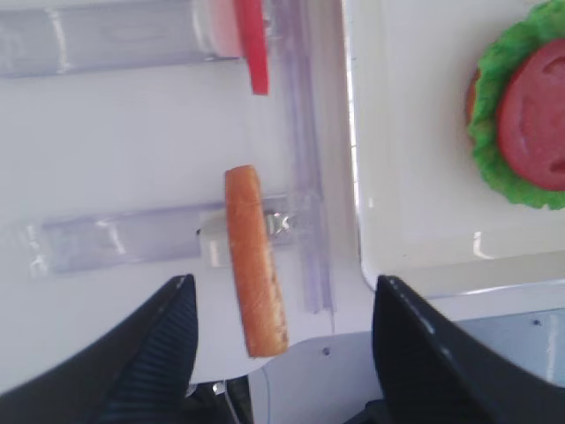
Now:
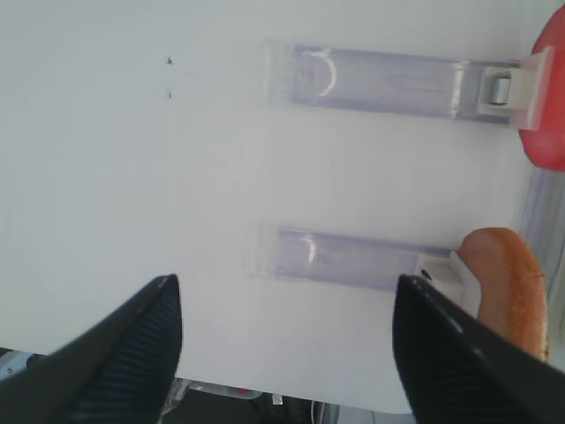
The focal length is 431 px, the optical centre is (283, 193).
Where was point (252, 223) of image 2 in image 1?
[12, 225]
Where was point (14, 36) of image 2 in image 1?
out of view
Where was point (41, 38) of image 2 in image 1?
out of view
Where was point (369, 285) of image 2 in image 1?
[162, 256]
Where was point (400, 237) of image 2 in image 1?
[177, 199]
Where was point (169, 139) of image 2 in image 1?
out of view
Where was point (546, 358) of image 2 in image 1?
[273, 285]
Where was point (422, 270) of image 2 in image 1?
[198, 230]
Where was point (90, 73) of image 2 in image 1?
out of view
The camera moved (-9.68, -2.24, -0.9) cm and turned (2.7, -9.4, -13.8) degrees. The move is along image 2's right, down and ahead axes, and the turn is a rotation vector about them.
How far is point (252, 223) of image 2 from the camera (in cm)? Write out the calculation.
In image 1: (12, 225)
Lens distortion: small
Corrected for the turn = (12, 225) rotated by (-2.7, 9.4, 13.8) degrees = (99, 190)
Parallax in x = 99 - 252 = -153 px
Pixels from centre = 99 - 283 = -184 px
Depth = (focal length * move right - pixels from centre * move ahead) / parallax = (431 * (-9.68) - (-184) * (-0.9)) / (-153) = (-4172.08 - 165.6) / (-153) = -4337.68 / (-153) = 28.4 cm
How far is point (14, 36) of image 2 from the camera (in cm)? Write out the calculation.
In image 1: out of view, so can't triangulate
Estimated depth: about 28.0 cm
